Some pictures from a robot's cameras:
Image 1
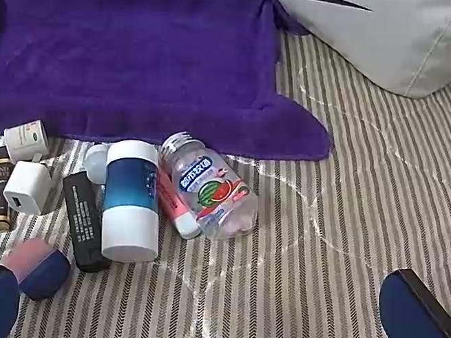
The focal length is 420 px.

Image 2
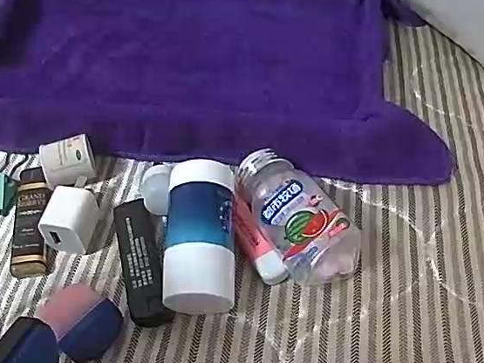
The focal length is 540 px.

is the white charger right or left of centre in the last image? left
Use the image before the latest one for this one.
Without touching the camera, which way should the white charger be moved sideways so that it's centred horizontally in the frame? right
